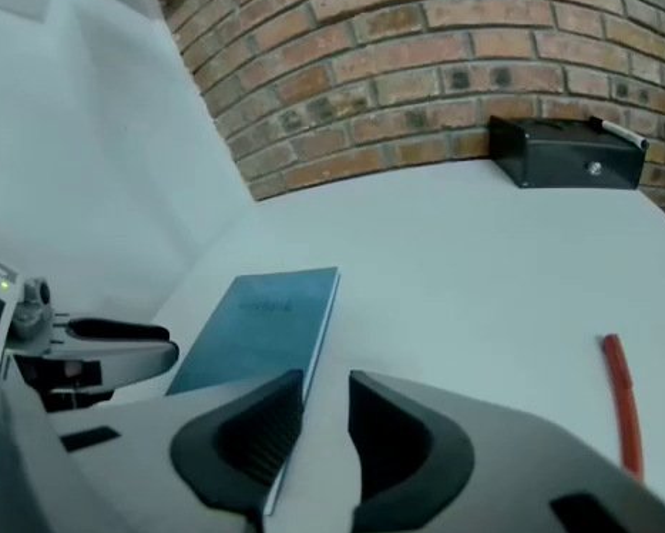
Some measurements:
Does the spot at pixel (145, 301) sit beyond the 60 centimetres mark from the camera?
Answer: No.
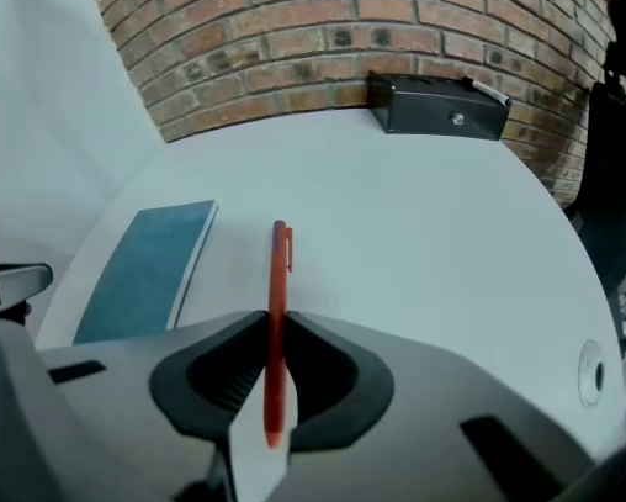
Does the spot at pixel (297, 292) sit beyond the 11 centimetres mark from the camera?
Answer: Yes.
